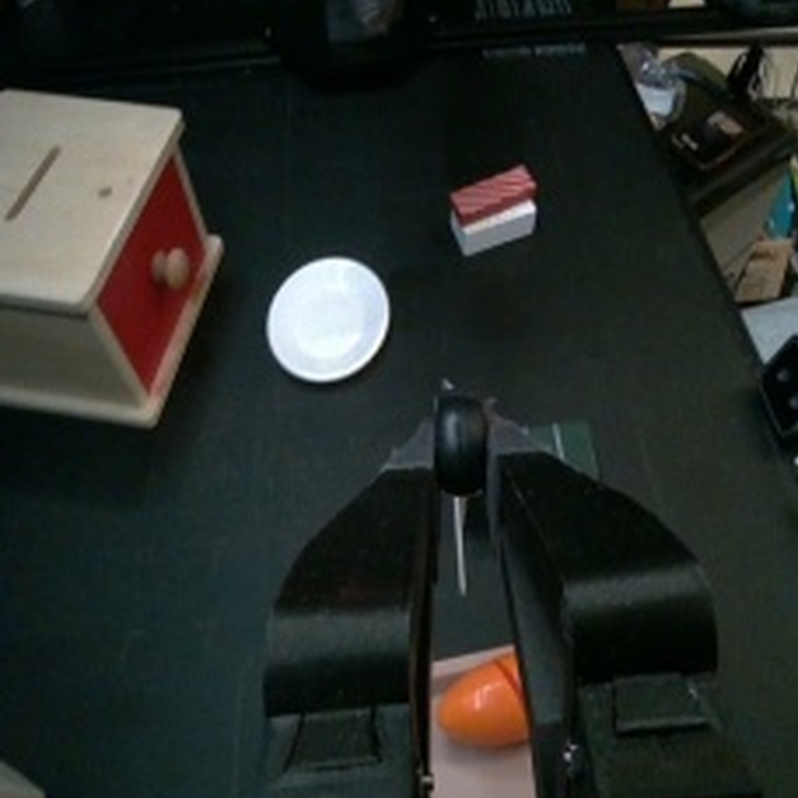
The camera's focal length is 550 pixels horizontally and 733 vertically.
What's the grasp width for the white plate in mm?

97mm

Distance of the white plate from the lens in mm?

448mm

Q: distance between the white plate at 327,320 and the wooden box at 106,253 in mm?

163mm

